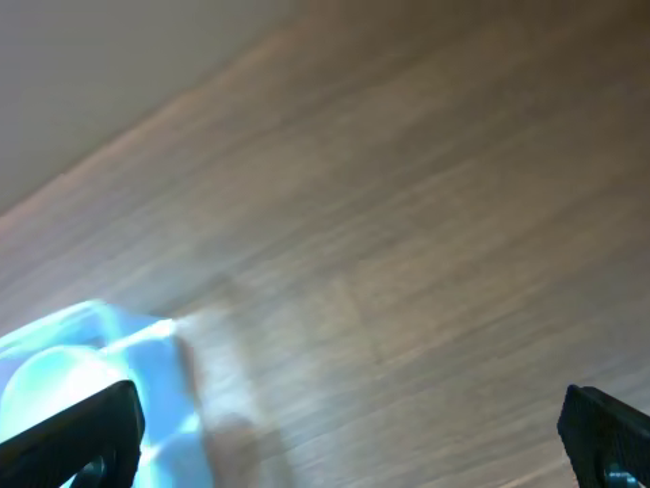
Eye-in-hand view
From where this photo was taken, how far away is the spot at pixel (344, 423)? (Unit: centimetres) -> ~39.1 centimetres
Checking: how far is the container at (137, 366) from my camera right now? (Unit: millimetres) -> ~382 millimetres
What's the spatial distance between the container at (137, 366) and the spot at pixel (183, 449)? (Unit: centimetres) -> ~10.3 centimetres
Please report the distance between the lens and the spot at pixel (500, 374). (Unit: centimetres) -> ~35.7 centimetres
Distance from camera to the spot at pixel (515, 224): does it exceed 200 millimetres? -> Yes
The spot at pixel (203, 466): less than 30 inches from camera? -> Yes
